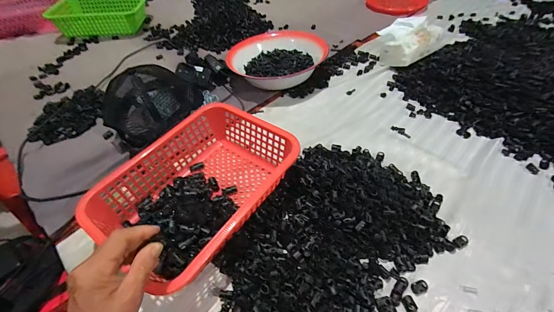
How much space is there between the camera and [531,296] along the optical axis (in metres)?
0.369

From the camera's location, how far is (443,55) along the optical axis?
705mm

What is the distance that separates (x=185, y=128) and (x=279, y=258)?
0.280 metres

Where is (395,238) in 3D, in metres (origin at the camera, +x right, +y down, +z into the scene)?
(0.174, 0.120, 0.411)

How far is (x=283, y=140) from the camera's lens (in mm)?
481

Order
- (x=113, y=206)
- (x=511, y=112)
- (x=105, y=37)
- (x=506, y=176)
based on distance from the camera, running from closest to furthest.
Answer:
(x=113, y=206) → (x=506, y=176) → (x=511, y=112) → (x=105, y=37)

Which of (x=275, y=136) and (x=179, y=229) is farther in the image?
(x=275, y=136)

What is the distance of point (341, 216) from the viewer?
42.2 centimetres

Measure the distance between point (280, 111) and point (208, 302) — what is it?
1.375 ft

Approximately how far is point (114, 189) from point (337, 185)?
0.351m

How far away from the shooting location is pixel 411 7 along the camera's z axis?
3.474 ft

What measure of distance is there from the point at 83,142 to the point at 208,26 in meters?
0.527

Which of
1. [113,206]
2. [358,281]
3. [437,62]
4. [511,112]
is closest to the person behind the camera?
[358,281]

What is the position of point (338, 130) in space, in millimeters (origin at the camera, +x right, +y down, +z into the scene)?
(132, -55, 600)

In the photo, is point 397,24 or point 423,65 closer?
point 423,65

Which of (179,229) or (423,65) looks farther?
(423,65)

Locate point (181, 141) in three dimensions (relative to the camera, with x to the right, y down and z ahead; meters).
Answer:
(-0.174, -0.026, 0.512)

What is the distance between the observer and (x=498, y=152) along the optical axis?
535 mm

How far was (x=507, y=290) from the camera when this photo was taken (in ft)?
1.228

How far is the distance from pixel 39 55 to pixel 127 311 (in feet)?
3.154

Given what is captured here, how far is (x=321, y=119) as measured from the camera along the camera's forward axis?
62.6 cm

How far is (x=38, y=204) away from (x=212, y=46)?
61.0 cm

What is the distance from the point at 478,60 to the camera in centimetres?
64.8
